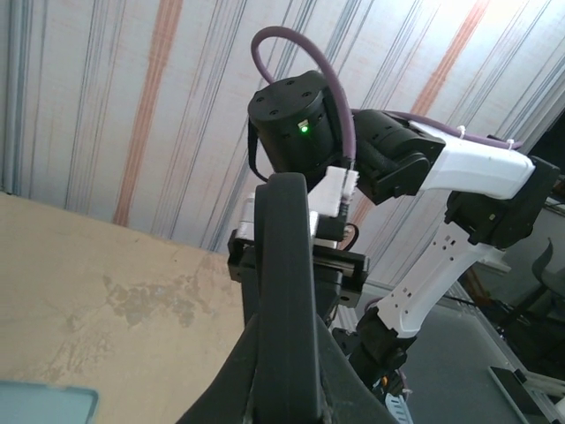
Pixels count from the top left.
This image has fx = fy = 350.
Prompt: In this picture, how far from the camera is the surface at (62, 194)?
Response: That's 75.2 cm.

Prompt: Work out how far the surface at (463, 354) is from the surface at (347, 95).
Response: Somewhere around 67.2 cm.

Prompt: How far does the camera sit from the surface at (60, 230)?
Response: Depth: 64.8 cm.

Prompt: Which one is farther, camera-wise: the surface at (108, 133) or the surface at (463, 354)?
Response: The surface at (463, 354) is more distant.

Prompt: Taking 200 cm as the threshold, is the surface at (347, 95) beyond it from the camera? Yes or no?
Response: No

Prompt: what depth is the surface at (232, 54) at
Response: It's about 64.7 cm away.

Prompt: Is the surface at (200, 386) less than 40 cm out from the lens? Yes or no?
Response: No

